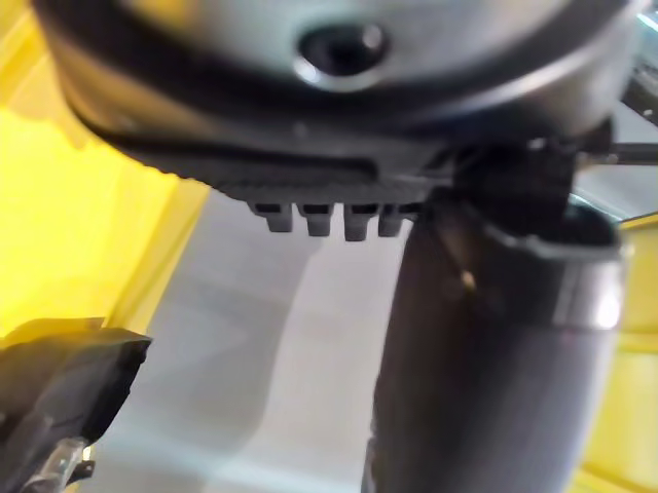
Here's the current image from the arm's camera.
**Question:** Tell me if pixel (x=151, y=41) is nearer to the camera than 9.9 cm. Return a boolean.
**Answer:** True

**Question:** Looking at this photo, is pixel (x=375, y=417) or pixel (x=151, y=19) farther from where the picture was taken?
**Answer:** Pixel (x=375, y=417)

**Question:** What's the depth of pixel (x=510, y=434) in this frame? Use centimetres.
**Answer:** About 4.9 cm

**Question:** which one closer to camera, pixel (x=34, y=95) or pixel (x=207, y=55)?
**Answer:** Pixel (x=207, y=55)

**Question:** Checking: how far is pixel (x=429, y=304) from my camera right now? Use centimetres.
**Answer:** About 5.3 cm

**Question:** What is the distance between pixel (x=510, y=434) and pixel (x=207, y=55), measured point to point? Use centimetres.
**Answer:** About 7.2 cm

